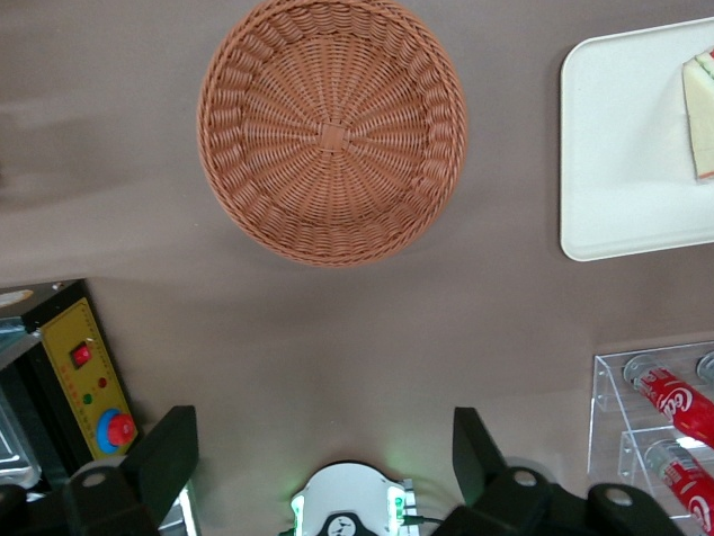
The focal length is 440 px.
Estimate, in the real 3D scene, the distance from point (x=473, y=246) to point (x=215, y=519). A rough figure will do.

Roughly 25 inches

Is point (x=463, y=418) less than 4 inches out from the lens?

No

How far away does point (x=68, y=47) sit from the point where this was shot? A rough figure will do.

Roughly 19 inches

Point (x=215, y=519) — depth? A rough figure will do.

Roughly 29 inches

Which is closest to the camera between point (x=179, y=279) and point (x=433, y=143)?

Point (x=433, y=143)

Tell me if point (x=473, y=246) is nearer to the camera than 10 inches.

No

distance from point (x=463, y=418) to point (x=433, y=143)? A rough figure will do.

Roughly 16 inches

